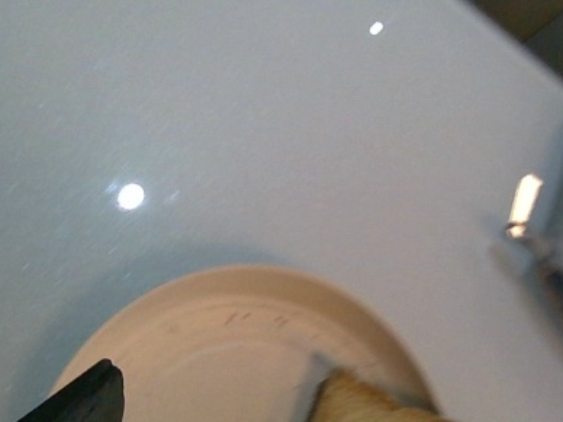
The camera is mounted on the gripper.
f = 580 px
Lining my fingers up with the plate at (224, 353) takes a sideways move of 52 mm left.
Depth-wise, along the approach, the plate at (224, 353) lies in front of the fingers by 165 mm.
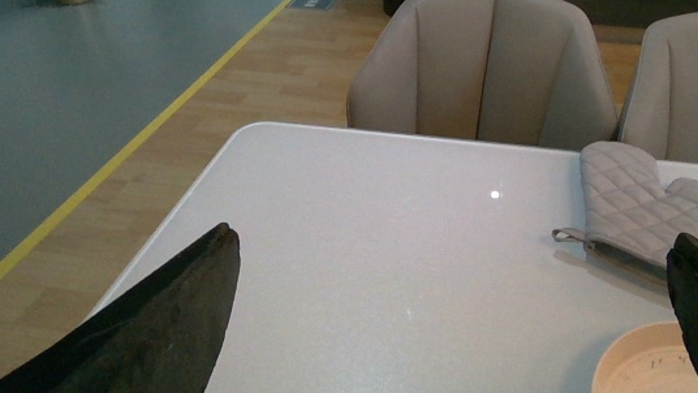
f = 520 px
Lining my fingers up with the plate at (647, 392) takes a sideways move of 202 mm right.
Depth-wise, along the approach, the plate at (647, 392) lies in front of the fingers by 196 mm.
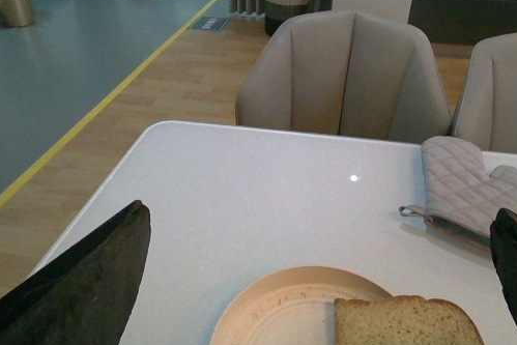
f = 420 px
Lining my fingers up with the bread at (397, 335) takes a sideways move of 107 mm right.
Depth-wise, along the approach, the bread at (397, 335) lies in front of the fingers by 173 mm.
